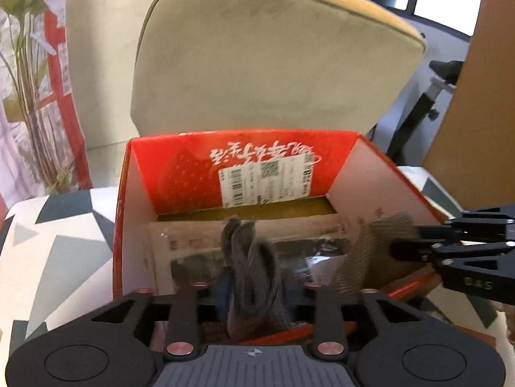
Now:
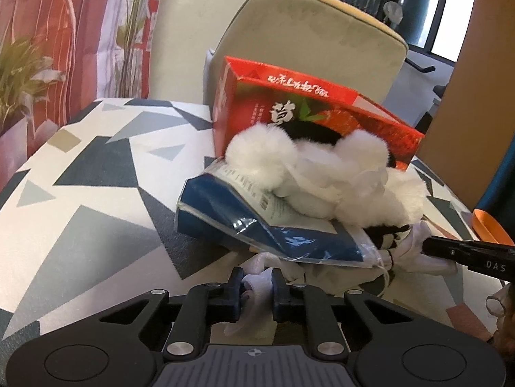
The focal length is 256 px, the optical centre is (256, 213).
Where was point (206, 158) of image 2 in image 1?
hidden
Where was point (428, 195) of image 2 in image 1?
hidden
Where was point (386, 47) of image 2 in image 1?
[399, 51]
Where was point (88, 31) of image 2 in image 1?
out of view
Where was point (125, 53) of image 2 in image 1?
[29, 123]
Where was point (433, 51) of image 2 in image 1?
[417, 13]
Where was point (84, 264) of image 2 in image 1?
out of view
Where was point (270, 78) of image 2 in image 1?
[216, 152]
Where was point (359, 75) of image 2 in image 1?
[357, 98]
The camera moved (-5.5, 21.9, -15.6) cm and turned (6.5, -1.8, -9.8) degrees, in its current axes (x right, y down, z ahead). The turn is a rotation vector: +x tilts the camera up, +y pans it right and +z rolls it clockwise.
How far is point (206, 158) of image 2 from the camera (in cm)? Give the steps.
In image 1: hidden, so can't triangulate
Depth ≈ 35.1 cm
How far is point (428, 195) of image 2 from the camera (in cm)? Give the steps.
In image 1: hidden, so can't triangulate
Depth ≈ 47.6 cm
